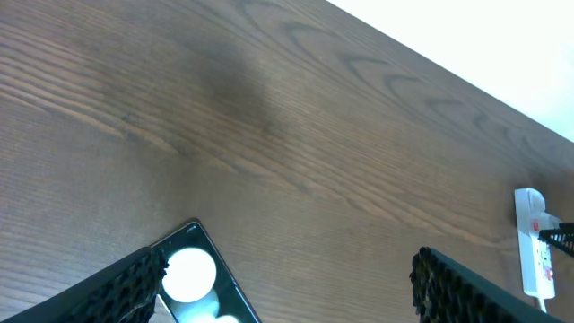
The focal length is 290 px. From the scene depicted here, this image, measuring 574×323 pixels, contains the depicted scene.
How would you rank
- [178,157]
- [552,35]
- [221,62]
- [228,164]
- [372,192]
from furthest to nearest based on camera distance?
[552,35] > [372,192] > [221,62] > [228,164] > [178,157]

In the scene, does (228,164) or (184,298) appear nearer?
(184,298)

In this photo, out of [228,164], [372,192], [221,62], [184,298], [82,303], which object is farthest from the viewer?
[372,192]

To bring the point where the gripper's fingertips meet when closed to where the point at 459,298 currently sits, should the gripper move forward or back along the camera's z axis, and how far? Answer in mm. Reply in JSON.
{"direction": "back", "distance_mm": 23}

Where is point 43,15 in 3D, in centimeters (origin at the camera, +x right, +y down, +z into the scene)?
(-27.7, -16.4, 32.5)

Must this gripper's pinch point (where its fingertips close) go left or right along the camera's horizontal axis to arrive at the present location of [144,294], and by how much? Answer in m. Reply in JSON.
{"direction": "left", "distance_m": 0.042}

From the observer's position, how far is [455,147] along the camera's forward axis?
56.5cm

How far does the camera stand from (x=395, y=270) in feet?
1.429

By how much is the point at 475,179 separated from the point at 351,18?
39.2cm

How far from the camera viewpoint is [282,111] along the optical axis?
0.423m

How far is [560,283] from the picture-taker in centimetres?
59.9

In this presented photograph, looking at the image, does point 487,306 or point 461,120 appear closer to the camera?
point 487,306

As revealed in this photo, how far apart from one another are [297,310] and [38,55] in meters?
0.416

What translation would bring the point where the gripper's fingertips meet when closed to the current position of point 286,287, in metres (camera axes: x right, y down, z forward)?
(-0.003, 0.123, 0.267)

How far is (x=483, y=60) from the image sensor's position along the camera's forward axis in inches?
22.78

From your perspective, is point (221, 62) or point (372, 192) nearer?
point (221, 62)

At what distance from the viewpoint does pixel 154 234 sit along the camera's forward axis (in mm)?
317

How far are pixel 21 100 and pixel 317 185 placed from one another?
35.0 cm

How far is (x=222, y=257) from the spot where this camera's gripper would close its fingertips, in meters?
0.268

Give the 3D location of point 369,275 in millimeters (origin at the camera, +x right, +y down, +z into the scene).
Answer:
(114, 163, 414)

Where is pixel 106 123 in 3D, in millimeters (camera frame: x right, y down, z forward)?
(-205, -43, 324)

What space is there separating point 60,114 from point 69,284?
0.175 metres

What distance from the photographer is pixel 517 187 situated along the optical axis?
2.034 feet

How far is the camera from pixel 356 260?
1.353 ft

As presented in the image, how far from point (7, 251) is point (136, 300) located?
285 mm

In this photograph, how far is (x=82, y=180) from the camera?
302mm

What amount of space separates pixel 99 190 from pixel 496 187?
68.4cm
